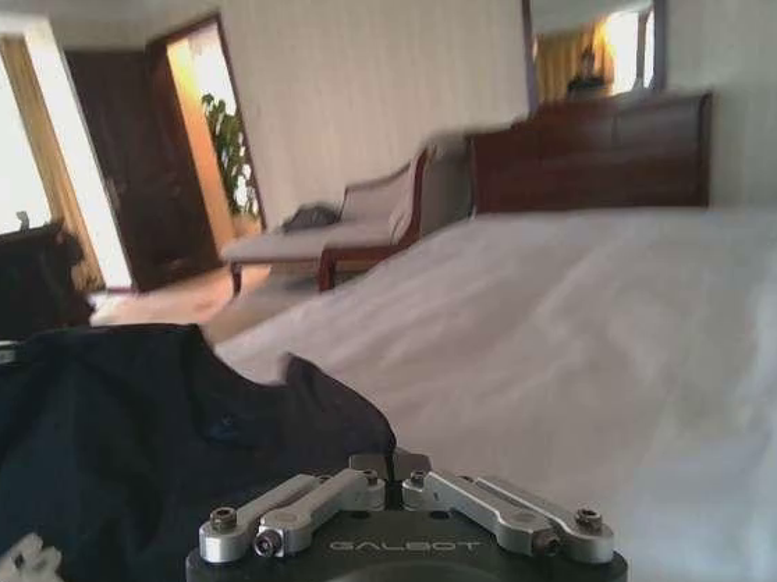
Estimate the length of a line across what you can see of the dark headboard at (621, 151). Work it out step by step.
True span ≈ 109.5 cm
Opposite edges: (473, 157), (708, 149)
Span in pixels = √((708 − 473)² + (157 − 149)²) = 235 px
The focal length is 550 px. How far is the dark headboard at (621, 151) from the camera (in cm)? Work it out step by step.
Distance = focal length × true span / span in pixels = 550 × 109.5 / 235 = 256.3 cm
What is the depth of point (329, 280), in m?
2.03
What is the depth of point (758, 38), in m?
2.50
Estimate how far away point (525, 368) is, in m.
0.61
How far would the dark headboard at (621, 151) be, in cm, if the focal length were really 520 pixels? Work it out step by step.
Distance = focal length × true span / span in pixels = 520 × 109.5 / 235 = 242.3 cm
